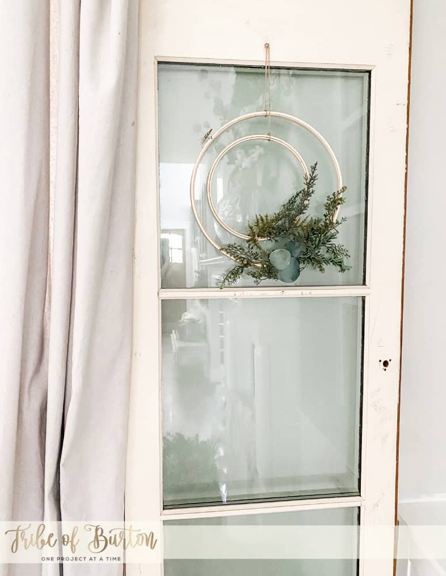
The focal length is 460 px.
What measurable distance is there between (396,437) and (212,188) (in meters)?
0.68

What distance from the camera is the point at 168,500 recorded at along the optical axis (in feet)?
3.24

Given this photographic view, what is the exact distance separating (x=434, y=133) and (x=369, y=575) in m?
0.99

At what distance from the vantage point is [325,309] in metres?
1.01

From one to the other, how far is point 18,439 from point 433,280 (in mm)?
912

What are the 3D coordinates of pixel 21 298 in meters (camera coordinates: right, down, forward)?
(-0.36, 0.02, 0.84)

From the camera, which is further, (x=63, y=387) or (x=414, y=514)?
(x=414, y=514)

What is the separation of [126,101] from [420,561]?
1.14 metres

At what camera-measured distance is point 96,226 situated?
0.84m

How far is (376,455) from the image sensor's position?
103 cm

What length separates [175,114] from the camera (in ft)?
3.09

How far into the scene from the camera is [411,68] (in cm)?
100

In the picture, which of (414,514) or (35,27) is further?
(414,514)

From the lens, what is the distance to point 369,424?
102 centimetres

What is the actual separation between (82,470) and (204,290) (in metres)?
0.42

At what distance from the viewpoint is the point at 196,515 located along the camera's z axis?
0.98 meters

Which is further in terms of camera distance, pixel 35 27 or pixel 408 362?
pixel 408 362

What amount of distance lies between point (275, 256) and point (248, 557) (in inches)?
26.6

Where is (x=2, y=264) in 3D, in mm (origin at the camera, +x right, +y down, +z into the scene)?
(-397, -42, 835)

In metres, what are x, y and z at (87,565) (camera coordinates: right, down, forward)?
(-0.27, 0.54, 0.91)

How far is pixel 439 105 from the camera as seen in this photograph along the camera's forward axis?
1.00m
